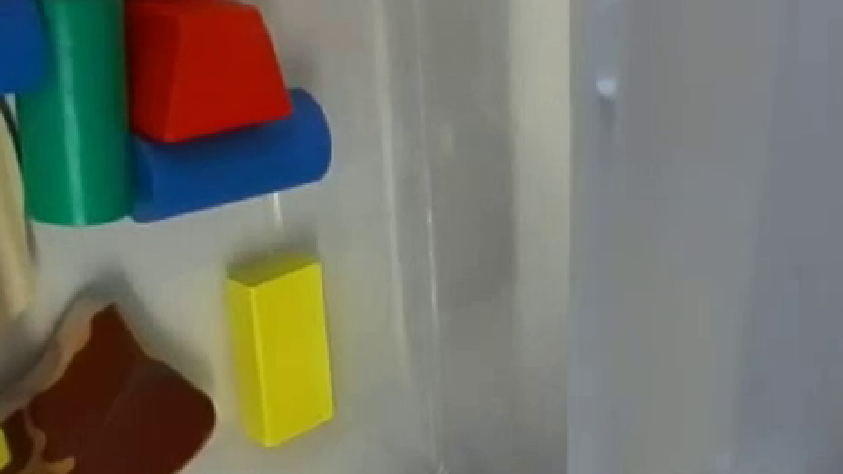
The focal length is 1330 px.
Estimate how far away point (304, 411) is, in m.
0.46
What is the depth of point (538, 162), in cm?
52.3
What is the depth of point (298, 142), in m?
0.40
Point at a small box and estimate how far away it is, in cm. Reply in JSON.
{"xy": [282, 358], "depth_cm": 44.1}
